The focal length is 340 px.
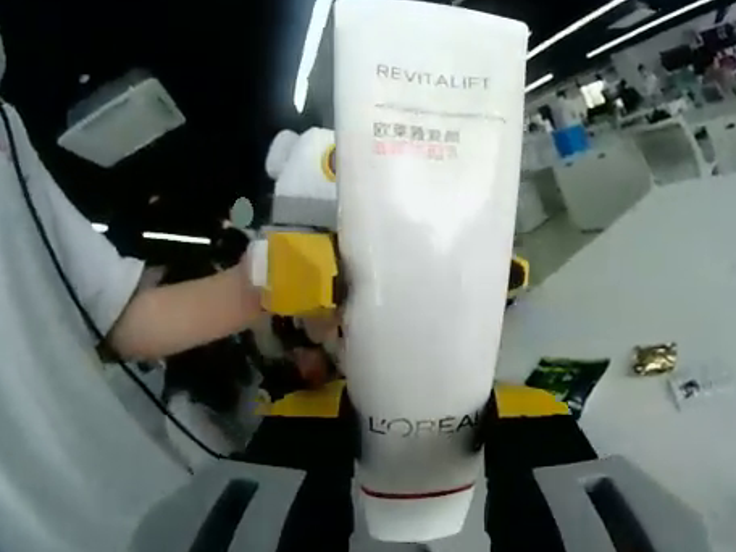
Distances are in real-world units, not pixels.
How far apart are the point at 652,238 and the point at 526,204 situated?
3.11m

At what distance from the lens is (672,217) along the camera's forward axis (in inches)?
23.56

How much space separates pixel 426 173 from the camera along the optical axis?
70mm

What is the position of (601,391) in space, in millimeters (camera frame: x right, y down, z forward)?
(283, 157, 341)

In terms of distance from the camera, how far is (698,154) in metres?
1.08

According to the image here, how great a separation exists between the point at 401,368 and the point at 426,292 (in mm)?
21

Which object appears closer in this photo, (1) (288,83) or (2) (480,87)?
(2) (480,87)

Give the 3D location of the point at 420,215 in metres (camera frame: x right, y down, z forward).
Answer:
(0.011, -0.013, 0.072)

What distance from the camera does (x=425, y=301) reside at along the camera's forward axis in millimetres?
78

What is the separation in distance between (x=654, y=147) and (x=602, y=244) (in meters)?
1.38

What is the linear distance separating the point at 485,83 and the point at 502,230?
0.115 ft

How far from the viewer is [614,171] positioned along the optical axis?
6.529ft

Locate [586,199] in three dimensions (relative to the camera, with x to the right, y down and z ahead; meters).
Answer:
(1.828, -0.616, 2.403)

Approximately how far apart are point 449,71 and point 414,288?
4.9 cm

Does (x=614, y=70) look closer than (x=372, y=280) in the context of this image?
No

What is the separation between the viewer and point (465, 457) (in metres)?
0.09

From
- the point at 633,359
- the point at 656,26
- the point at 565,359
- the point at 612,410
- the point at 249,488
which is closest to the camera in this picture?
the point at 249,488

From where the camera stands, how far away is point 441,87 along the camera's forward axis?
0.06m

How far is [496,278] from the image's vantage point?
79mm

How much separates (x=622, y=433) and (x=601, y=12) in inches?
210.30

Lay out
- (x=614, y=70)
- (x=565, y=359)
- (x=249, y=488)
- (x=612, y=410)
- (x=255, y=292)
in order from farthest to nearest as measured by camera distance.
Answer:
(x=614, y=70) > (x=565, y=359) > (x=612, y=410) > (x=255, y=292) > (x=249, y=488)

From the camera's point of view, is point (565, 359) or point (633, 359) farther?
point (565, 359)

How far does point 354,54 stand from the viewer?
0.06 meters
